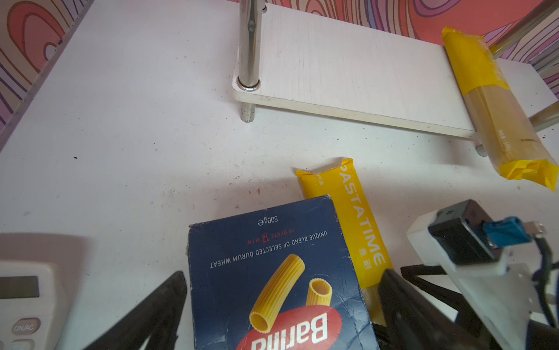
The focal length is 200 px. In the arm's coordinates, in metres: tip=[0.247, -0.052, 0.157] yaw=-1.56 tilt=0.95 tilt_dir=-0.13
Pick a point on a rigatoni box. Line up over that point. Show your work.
Rigatoni box: at (265, 257)
Where the gripper would land: (260, 282)
Offset right in the image ≈ 0.004 m
Offset up in the image ≈ 0.018 m
Image right, in the arm's axes = (cos(yaw), sin(yaw)) = (cos(-1.56), sin(-1.56)) = (0.011, -1.000)
Image up, in the arm's axes = (-sin(yaw), cos(yaw)) = (1.000, 0.011)
Move = offset right × image right + offset up × image up = 0.004 × (0.011, -1.000) + 0.018 × (1.000, 0.011) = (0.018, -0.004) m
Target = tip + move = (0.247, -0.052) + (0.018, -0.004) = (0.265, -0.056) m
Distance to move = √(0.018² + (-0.004)²) = 0.018 m
Lined up before the move (within 0.02 m)? 0.018 < 0.02, so yes
